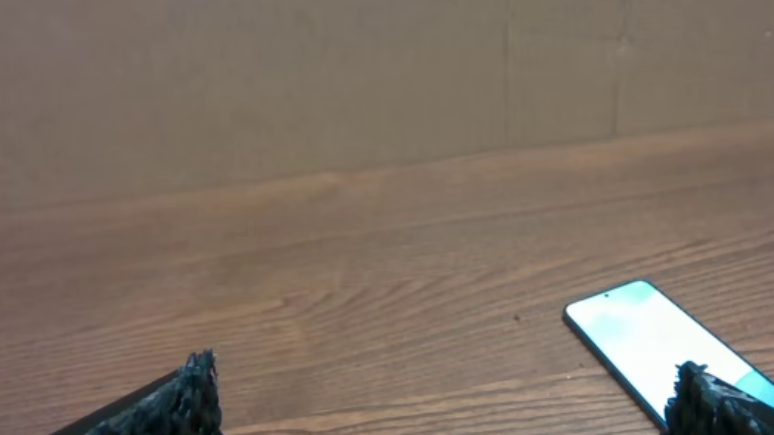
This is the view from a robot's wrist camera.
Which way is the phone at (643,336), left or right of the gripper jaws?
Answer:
right
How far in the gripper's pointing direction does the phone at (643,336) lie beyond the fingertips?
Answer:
7.2 inches
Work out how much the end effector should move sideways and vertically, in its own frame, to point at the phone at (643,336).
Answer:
right 5.1 inches and down 5.4 inches
